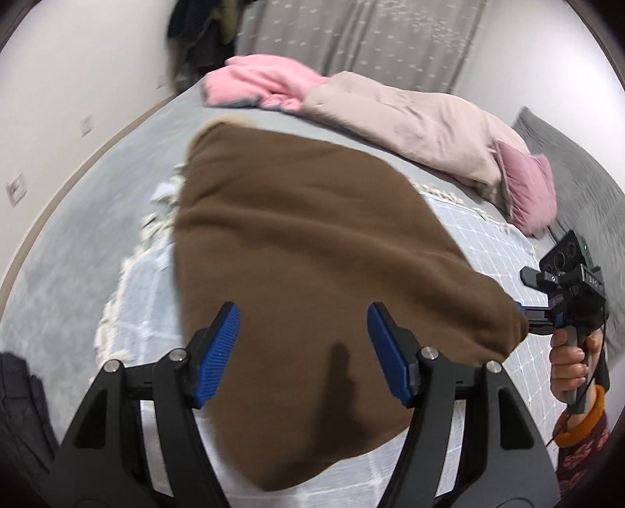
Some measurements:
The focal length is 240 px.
farthest of the point at (431,328) and the point at (118,130) = point at (118,130)
estimated depth of the point at (290,380) (cm) = 11.9
distance camera to the point at (128,298) (cm) = 17.4
d(the point at (431,328), the point at (118,130)) (cm) = 150.8
the point at (268,385) distance from the point at (220,262) (cm) = 8.8
the point at (268,385) vs the point at (220,262) nearer = point at (268,385)
depth to the point at (283,431) (cm) = 10.2
dist the point at (128,298) to the point at (290,380) (cm) = 16.7
